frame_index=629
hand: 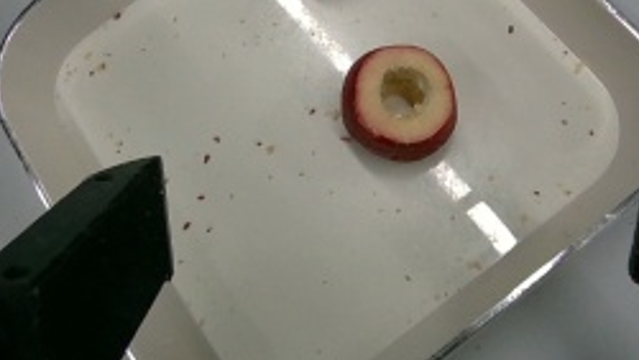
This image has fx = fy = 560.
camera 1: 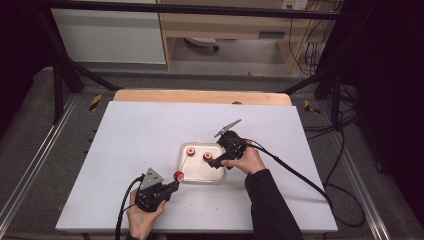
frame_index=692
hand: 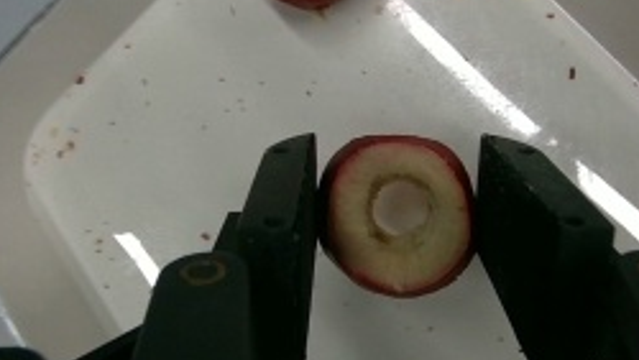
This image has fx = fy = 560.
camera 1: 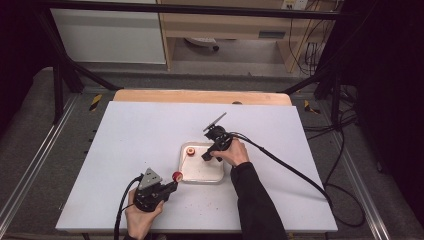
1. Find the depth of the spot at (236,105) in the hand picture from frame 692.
0.14 metres.
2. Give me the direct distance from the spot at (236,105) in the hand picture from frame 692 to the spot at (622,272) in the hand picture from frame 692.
0.10 metres.
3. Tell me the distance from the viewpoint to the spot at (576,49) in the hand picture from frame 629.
0.15 metres.
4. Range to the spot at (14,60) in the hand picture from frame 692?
0.14 metres.
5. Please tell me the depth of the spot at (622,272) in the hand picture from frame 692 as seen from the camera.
0.06 metres.
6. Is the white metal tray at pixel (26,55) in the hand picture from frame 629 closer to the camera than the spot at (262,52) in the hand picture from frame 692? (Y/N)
N.
